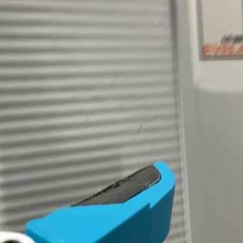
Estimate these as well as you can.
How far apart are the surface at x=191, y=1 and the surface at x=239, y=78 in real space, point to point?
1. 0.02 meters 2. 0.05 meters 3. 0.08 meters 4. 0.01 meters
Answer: 2
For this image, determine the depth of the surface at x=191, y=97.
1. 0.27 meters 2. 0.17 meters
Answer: 2
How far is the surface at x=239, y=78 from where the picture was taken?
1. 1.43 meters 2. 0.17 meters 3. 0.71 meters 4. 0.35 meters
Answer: 2
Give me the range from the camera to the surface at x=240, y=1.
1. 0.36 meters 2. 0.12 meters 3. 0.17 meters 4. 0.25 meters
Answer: 3
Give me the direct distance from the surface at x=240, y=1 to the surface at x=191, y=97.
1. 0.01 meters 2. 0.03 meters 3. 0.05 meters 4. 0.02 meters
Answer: 3
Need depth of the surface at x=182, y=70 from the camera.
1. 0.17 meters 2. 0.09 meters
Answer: 1
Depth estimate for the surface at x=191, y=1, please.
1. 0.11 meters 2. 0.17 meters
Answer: 2
